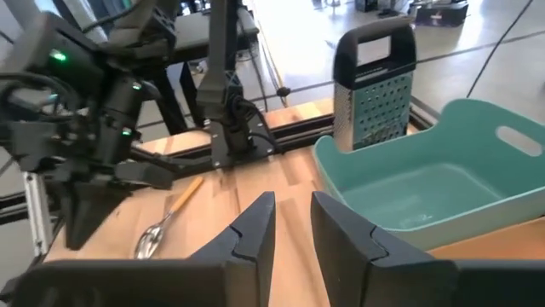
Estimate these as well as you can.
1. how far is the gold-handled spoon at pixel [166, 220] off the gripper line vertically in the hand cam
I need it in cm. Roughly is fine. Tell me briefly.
Approximately 22 centimeters down.
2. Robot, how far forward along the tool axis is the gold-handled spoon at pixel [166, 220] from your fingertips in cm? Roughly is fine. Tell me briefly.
31 centimeters ahead.
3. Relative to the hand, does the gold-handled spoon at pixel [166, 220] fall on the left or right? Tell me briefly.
The answer is left.
